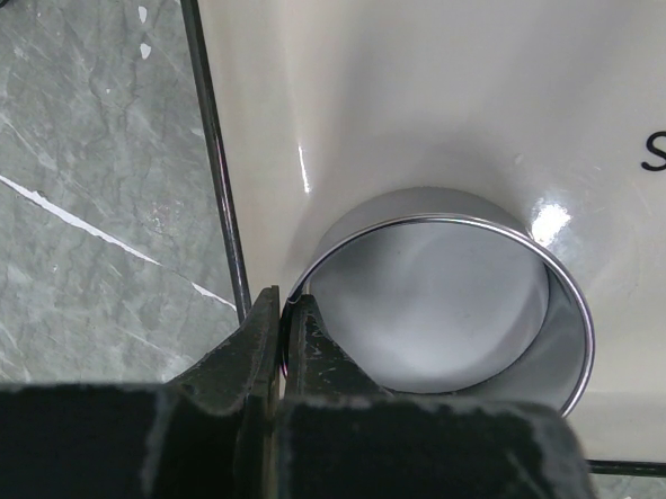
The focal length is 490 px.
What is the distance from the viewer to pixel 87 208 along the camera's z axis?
176 mm

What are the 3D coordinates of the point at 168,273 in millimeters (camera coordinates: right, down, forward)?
(-62, 9, 181)

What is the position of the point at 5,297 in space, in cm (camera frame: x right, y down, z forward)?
(-13.8, 2.0, 19.8)

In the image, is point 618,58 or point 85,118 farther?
point 85,118

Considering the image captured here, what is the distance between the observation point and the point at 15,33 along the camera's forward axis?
0.15 metres

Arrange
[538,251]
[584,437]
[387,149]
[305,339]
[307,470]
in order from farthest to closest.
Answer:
[584,437], [387,149], [538,251], [305,339], [307,470]

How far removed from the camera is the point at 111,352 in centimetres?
20.0

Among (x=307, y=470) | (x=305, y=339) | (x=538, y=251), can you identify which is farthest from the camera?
(x=538, y=251)

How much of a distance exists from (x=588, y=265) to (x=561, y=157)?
0.04 m

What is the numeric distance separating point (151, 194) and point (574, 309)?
140 mm

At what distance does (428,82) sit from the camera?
0.455ft

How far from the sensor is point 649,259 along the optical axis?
14.8 centimetres

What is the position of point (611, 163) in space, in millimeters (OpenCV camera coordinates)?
(79, -24, 140)

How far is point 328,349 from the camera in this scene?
0.320 feet

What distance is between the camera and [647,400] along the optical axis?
0.545ft

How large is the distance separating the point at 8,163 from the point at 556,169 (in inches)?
7.38

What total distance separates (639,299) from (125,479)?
0.16 m

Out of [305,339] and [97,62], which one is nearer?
[305,339]

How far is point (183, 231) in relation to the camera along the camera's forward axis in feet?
0.57

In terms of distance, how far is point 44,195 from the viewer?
6.96 inches

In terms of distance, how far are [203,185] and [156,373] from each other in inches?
3.42

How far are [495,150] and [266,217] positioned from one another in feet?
0.24

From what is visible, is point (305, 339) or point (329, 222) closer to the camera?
point (305, 339)
